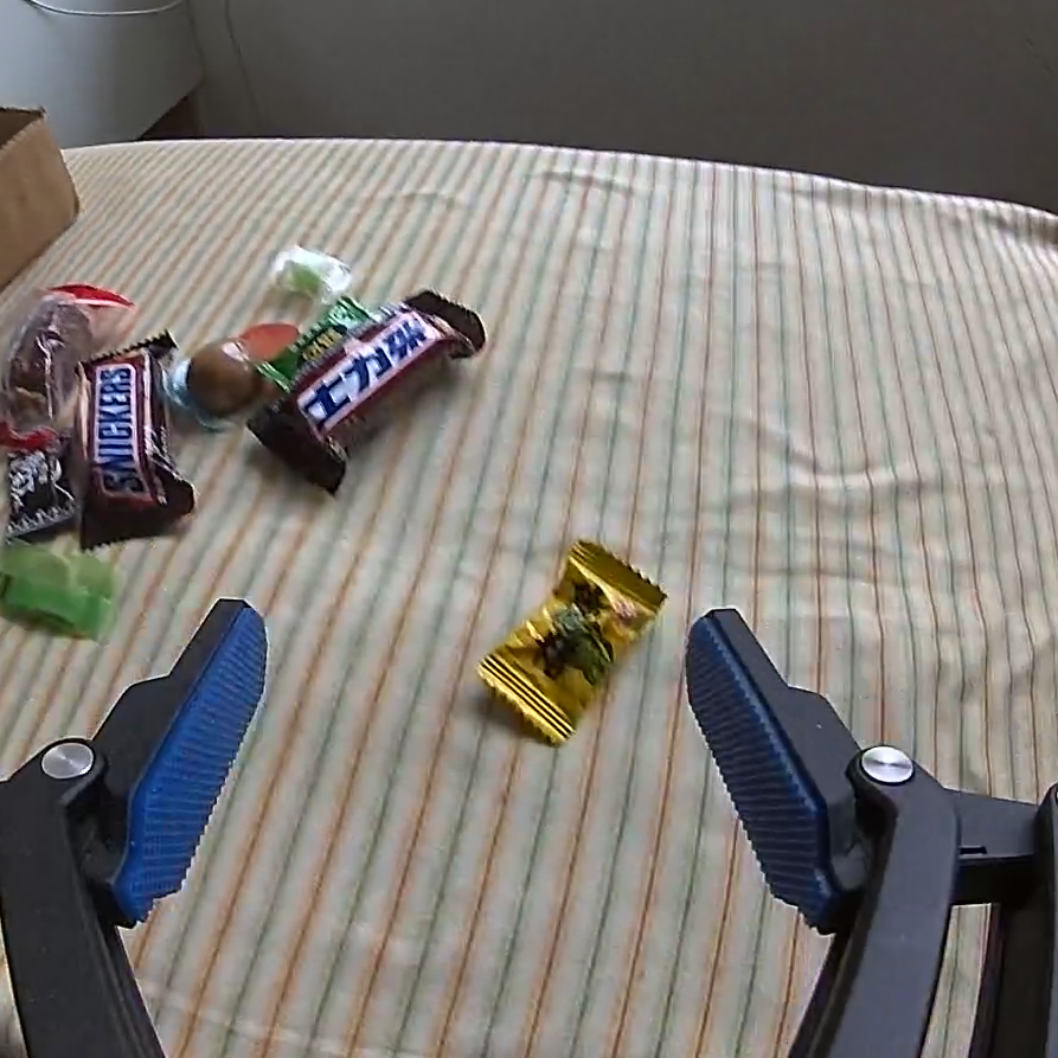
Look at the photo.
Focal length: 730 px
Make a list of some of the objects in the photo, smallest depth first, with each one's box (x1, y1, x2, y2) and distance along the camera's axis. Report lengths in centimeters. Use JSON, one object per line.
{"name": "yellow candy packet", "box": [479, 541, 666, 745], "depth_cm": 17.1}
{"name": "brown chocolate bar", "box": [79, 333, 194, 549], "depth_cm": 21.1}
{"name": "black candy packet", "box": [6, 441, 78, 540], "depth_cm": 21.6}
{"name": "brown chocolate bar", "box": [250, 291, 486, 493], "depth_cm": 22.0}
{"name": "round brown candy", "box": [186, 339, 261, 417], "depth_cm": 23.8}

